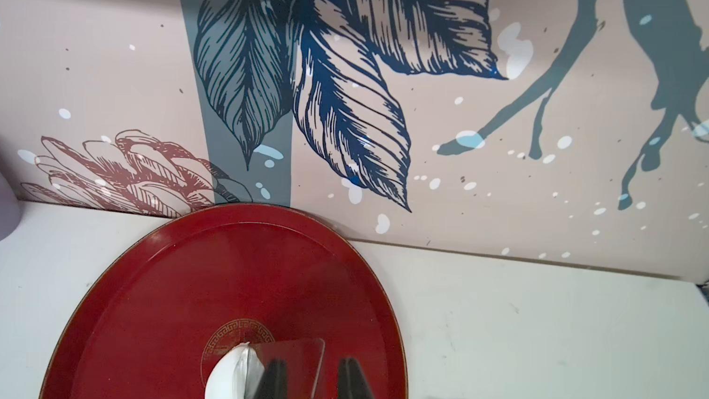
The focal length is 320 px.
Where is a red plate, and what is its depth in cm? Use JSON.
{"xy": [241, 273], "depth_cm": 34.3}
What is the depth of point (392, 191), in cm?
35.1
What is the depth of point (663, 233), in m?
0.377
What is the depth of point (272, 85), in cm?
26.6
